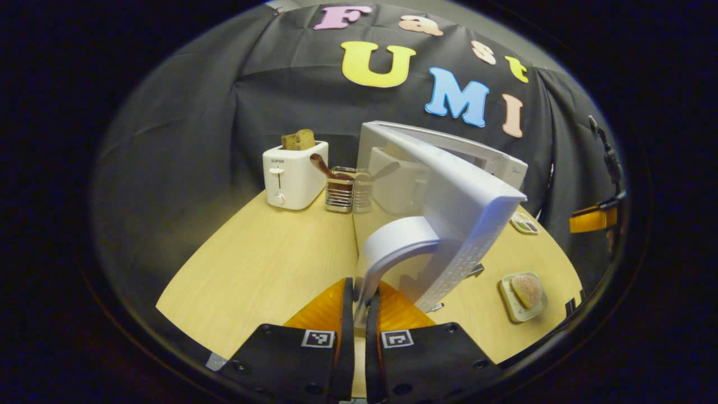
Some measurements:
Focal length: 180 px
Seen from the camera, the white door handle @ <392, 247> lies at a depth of 0.085 m.
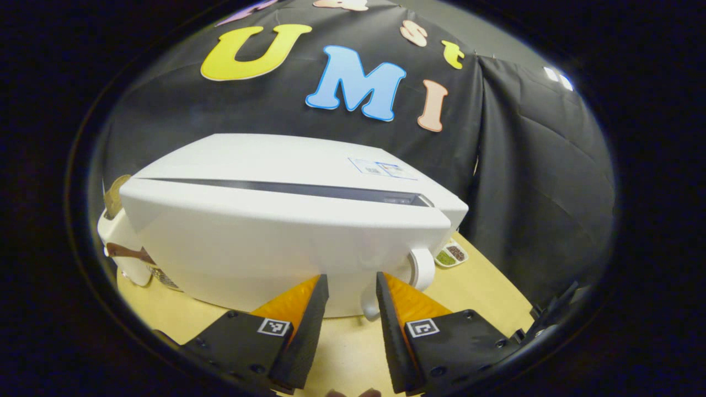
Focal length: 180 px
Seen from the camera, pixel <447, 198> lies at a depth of 0.202 m.
